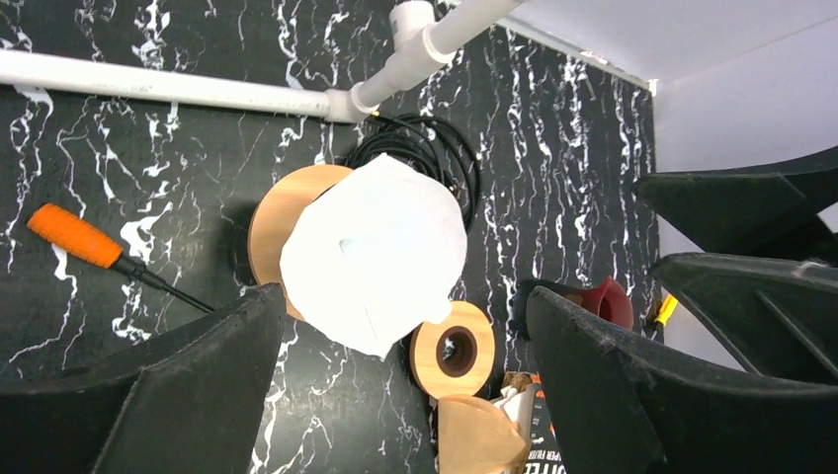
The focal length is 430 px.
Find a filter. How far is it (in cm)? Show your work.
Pixel: (376, 251)
Opposite edges: (304, 317), (457, 200)
Size in pixels = √((457 − 304)² + (317 − 200)²) = 193 px
True size ≈ 11.1 cm
Depth = focal length × true size / size in pixels = 430 × 11.1 / 193 = 24.7 cm
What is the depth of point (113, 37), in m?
0.374
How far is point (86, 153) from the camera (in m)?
0.357
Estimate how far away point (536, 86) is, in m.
0.665
